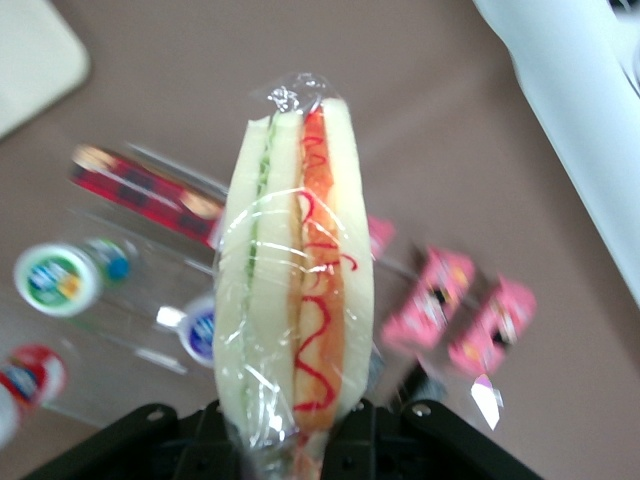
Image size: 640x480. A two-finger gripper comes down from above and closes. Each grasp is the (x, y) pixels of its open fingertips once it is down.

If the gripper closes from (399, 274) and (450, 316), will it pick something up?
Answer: Yes

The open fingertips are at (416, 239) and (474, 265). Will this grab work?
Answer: No

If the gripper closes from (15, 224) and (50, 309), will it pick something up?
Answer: No

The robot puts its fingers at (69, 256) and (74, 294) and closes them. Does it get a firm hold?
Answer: No

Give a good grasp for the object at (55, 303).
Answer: [[58, 233], [91, 316]]

